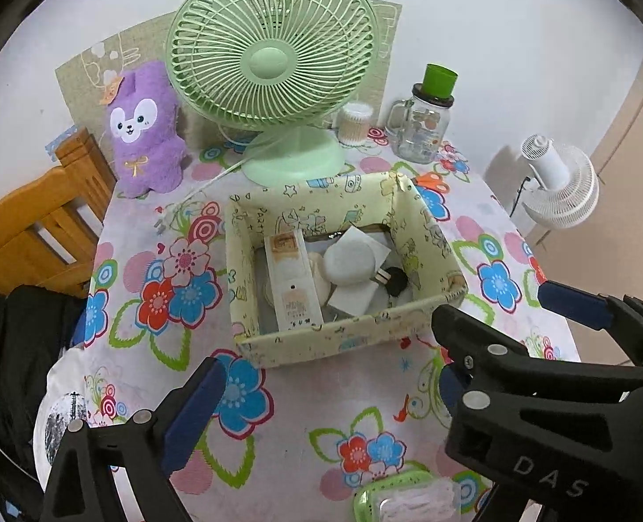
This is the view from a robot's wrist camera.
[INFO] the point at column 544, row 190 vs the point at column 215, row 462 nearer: point at column 215, row 462
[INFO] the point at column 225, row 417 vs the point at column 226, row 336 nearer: point at column 225, row 417
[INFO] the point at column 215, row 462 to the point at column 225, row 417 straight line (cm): 5.3
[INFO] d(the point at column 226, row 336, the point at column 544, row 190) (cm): 85.0
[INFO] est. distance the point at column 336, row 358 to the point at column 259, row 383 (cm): 8.5
